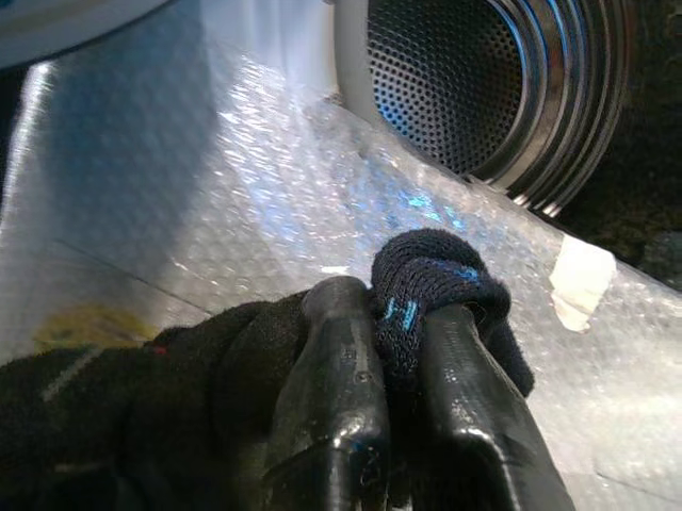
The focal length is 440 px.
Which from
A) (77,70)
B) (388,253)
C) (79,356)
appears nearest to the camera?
(388,253)

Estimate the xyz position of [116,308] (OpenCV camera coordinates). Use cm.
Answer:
(-10.9, 2.6, 20.7)

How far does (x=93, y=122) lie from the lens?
0.18m

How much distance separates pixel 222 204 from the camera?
0.20m

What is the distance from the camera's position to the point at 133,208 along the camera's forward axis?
195 millimetres

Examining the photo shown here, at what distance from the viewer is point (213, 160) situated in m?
0.19

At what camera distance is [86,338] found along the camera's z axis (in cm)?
21.1

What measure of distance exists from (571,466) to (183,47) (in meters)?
0.30

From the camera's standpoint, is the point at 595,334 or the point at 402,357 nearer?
the point at 402,357

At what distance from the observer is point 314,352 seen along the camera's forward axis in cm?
6.7

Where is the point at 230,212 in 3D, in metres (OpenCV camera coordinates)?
(-0.052, -0.020, 0.198)

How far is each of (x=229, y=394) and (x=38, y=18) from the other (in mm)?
142

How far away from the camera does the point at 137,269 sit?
0.20 m

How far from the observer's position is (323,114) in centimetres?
20.1

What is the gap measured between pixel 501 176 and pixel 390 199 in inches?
22.60

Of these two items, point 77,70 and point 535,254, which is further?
point 535,254

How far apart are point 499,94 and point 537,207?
20.5cm

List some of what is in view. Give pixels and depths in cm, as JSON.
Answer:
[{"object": "drum", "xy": [469, 85], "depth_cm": 72.5}]
